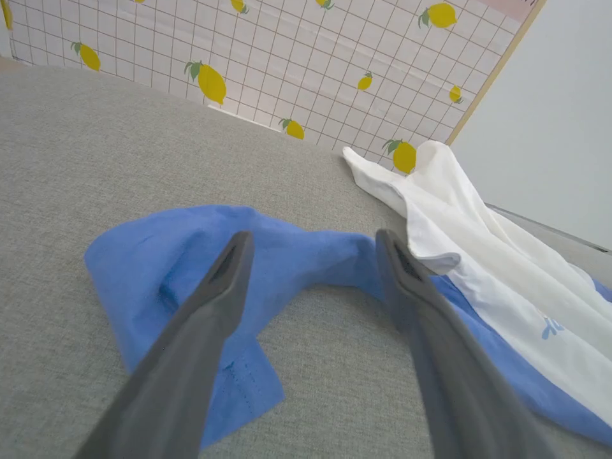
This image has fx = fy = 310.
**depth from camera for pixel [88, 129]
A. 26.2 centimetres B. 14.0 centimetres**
A

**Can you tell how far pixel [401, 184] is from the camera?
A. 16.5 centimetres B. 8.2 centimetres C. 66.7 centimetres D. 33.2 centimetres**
D

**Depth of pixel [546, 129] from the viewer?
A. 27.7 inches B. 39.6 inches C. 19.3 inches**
B

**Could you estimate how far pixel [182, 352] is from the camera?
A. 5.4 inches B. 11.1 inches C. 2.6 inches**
C

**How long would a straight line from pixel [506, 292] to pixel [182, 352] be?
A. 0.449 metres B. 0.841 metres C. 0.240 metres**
C

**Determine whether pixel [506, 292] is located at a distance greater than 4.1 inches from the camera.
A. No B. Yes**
B

